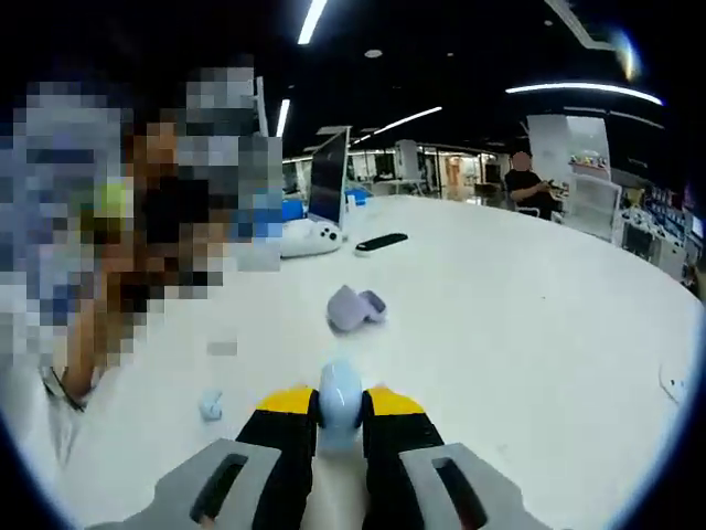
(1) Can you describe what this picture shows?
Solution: A black, grey and yellow gripper holds a pale blue object over a white table with a small open lilac case on it, in an office with people seated in the background.
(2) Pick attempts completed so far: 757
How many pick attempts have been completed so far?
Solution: 757 pick attempts
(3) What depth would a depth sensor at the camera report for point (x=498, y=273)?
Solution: It's about 0.291 m away.
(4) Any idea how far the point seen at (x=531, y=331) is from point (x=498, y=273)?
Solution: 0.141 m
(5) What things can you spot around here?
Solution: White table, small lilac case, pale blue pieces, gripper, dark screen, people, ceiling lights
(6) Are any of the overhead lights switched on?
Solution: Yes, several are lit.
